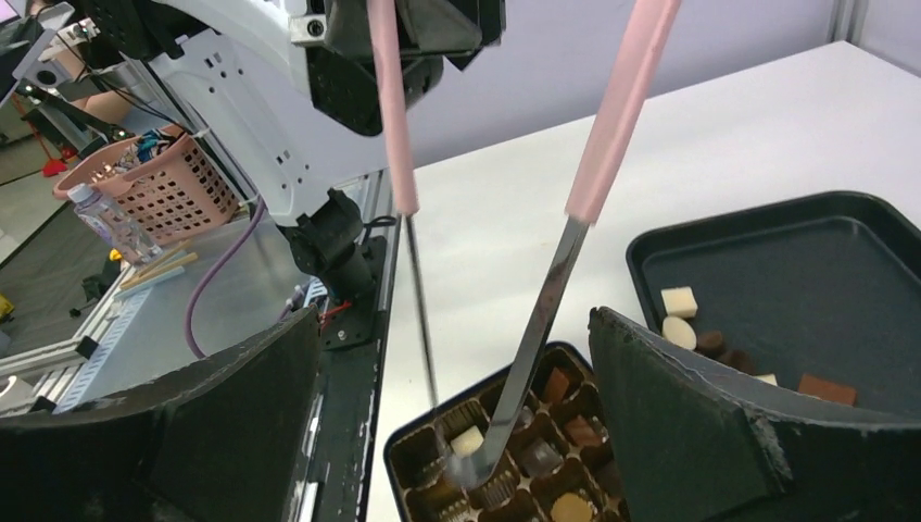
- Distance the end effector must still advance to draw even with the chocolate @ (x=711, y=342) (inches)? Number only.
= 4.8
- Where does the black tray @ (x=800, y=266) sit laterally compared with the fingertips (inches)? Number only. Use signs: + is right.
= 13.0
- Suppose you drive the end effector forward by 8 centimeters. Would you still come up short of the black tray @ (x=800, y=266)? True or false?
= True.
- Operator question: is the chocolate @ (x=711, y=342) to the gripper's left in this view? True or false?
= False.
